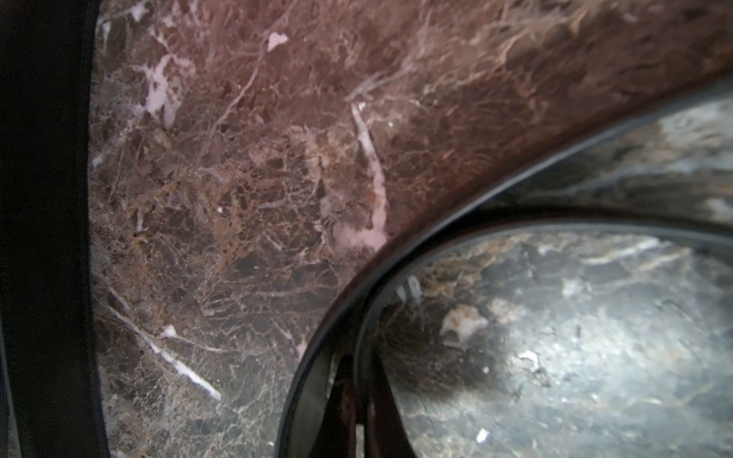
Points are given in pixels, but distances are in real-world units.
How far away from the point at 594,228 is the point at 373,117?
76mm

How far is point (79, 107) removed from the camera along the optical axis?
5.12 inches

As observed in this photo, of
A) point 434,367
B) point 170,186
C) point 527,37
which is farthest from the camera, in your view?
point 170,186

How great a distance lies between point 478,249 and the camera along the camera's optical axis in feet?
0.284

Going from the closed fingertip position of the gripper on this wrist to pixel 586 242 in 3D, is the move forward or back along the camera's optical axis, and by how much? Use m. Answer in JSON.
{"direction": "back", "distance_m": 0.018}

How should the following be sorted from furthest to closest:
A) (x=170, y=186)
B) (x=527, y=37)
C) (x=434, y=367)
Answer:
(x=170, y=186)
(x=434, y=367)
(x=527, y=37)

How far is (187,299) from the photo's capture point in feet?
0.420

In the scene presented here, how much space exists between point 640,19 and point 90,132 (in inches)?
8.87

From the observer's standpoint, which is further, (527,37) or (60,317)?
(60,317)

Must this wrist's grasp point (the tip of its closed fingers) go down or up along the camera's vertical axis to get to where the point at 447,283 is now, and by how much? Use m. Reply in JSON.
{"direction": "up", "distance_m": 0.030}

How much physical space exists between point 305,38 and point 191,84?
0.186 ft

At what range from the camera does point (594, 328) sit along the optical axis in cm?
7.9

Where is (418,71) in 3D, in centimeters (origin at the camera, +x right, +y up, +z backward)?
(1.9, 4.7, -8.5)

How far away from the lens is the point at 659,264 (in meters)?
0.073

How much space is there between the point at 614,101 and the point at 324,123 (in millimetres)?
88

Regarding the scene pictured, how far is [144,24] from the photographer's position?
116 mm

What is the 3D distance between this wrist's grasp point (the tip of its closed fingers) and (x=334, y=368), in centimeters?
1.5

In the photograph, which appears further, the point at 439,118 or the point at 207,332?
the point at 207,332

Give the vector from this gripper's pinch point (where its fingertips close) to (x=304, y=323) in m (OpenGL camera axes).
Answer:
(-0.024, 0.010, -0.015)

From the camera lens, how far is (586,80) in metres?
0.073

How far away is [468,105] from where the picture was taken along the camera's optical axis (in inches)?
3.23

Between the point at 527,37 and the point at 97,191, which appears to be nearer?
the point at 527,37

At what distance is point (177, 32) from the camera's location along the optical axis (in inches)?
4.37

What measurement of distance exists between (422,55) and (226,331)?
0.448 feet

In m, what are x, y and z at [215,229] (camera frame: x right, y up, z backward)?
(-0.067, -0.003, -0.118)

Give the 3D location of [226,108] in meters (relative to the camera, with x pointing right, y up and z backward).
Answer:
(-0.056, 0.045, -0.108)

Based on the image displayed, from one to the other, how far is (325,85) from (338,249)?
58 millimetres
